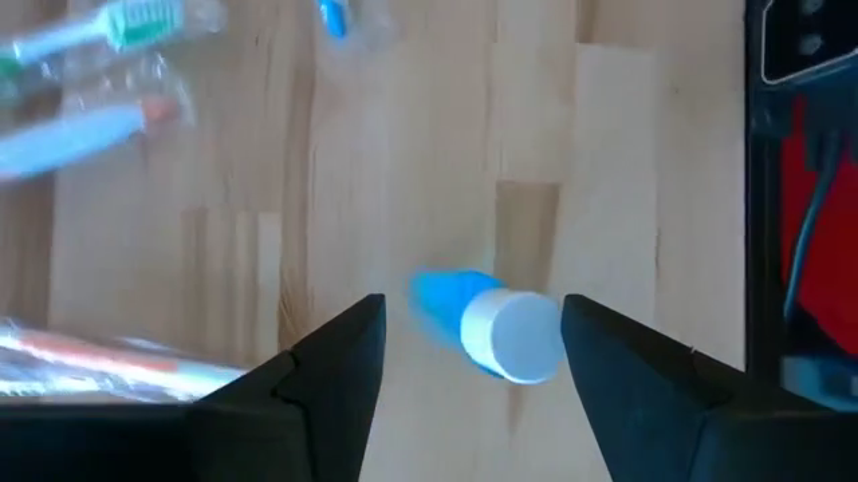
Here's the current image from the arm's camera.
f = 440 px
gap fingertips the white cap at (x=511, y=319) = 1.0 cm
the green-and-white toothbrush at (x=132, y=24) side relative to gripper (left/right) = left
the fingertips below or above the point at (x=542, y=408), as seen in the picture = above
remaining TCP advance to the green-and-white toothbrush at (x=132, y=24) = 8.9 cm
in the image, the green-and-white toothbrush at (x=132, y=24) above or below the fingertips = above
